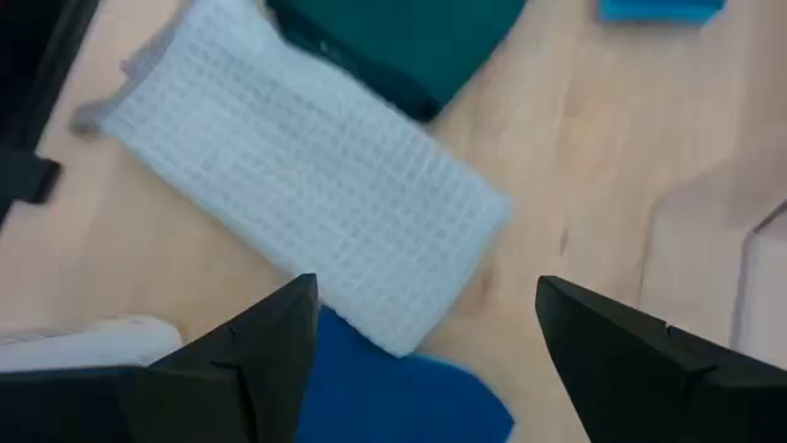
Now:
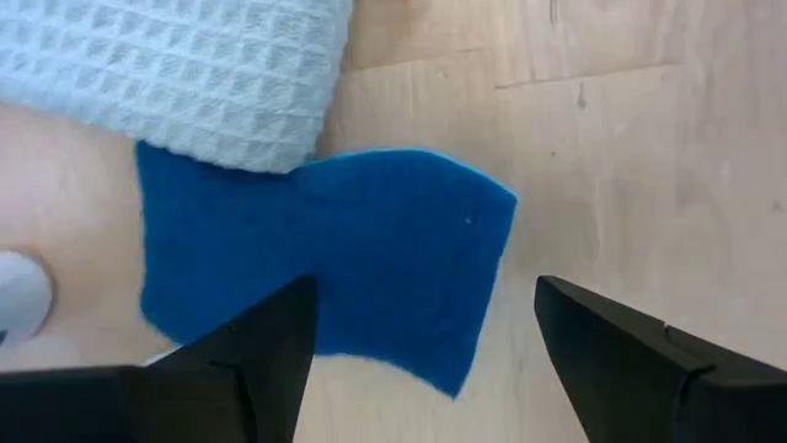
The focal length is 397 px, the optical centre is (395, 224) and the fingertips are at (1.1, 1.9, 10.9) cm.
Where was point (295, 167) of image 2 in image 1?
[405, 355]
